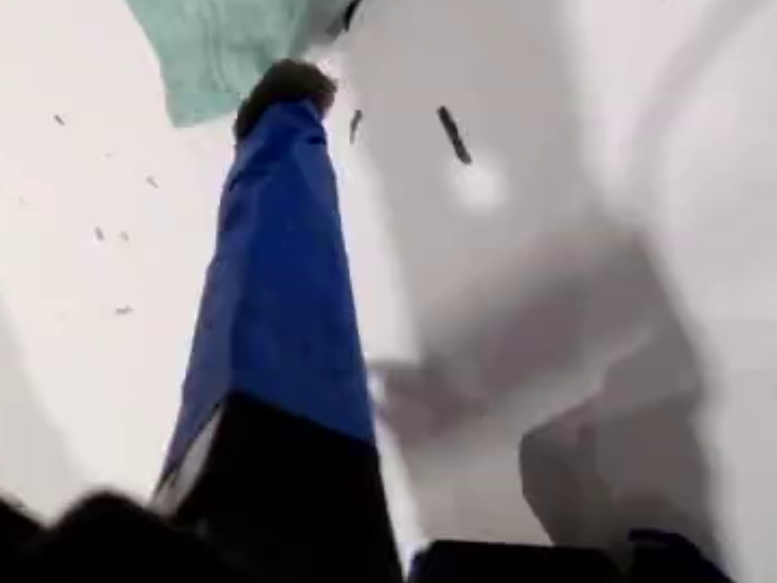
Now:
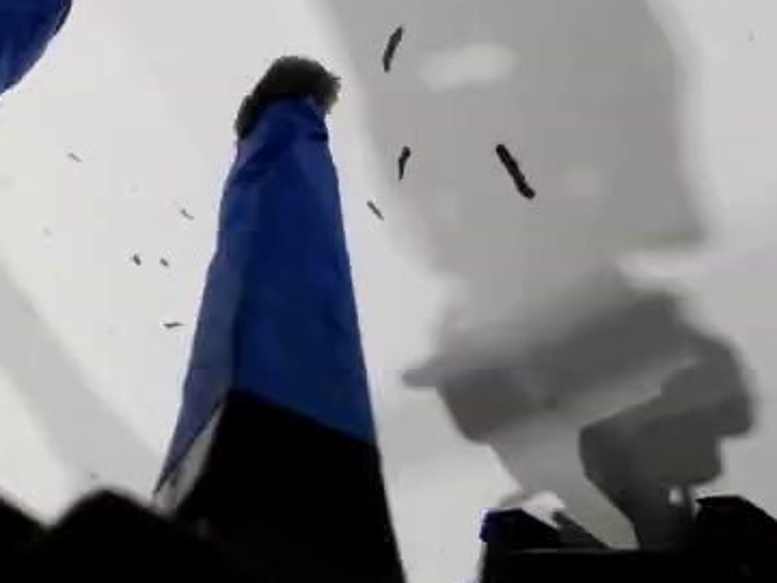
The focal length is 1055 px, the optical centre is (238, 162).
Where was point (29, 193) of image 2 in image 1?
[9, 157]
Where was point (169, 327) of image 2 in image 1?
[121, 312]
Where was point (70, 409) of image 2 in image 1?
[13, 415]
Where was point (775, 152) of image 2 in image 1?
[701, 109]
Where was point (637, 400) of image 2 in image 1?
[574, 398]
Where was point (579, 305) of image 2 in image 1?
[519, 283]
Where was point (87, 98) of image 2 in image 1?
[77, 53]
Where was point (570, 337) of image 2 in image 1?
[510, 322]
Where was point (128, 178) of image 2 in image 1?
[104, 141]
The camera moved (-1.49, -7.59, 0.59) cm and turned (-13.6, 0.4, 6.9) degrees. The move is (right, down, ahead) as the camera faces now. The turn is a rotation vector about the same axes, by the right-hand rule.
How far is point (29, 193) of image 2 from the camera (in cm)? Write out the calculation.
Same point in image 1: (9, 157)
Lens distortion: small
With the camera's turn undone = (9, 157) rotated by (13.6, -0.4, -6.9) degrees = (-19, -69)
Shift in y = -69 - 193 = -262 px
Pixels from centre = -69 - 162 = -231 px
Depth = (focal length * move down - pixels from centre * move ahead) / shift = (1055 * (-7.59) - (-231) * 0.59) / (-262) = (-8007.45 - (-136.29)) / (-262) = -7871.16 / (-262) = 30.0 cm
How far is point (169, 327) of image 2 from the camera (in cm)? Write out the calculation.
Same point in image 1: (121, 312)
Lens distortion: small
With the camera's turn undone = (121, 312) rotated by (13.6, -0.4, -6.9) degrees = (118, 74)
Shift in y = 74 - 327 = -253 px
Pixels from centre = 74 - 162 = -88 px
Depth = (focal length * move down - pixels from centre * move ahead) / shift = (1055 * (-7.59) - (-88) * 0.59) / (-253) = (-8007.45 - (-51.92)) / (-253) = -7955.53 / (-253) = 31.4 cm
